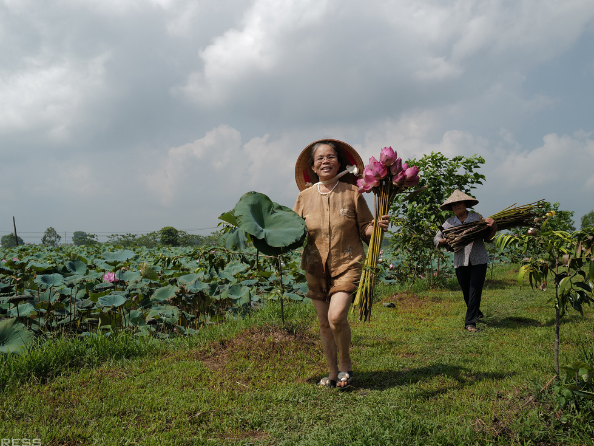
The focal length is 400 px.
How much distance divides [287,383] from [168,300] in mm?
2716

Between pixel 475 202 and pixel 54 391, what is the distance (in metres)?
4.97

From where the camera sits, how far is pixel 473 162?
7.57 meters

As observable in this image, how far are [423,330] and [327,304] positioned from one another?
7.89 ft

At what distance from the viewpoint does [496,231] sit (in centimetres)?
466

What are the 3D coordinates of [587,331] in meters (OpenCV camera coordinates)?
(2.97, 1.11, 4.14)

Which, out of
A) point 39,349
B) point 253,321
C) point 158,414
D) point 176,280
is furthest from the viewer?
point 176,280

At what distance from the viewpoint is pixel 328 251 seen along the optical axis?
2.97 m

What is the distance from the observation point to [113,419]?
2544 millimetres

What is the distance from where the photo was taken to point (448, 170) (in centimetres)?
775

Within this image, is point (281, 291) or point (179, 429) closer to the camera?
point (179, 429)

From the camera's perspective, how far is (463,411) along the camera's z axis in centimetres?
252

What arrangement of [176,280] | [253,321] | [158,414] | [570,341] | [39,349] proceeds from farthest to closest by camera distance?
[176,280] > [253,321] > [570,341] > [39,349] > [158,414]

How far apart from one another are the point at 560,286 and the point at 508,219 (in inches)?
94.1

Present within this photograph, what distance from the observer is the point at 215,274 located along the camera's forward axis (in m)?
6.58

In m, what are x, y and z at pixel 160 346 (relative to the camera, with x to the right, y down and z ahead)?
(-1.39, 1.25, 3.98)

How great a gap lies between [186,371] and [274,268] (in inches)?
165

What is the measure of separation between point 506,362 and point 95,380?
3470mm

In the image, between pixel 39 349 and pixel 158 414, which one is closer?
pixel 158 414

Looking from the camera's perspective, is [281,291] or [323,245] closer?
[323,245]

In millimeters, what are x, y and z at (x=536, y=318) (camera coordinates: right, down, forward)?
(3142, 1252, 5303)

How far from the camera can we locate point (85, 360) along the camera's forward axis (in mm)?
3451

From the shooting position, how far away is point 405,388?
301 centimetres
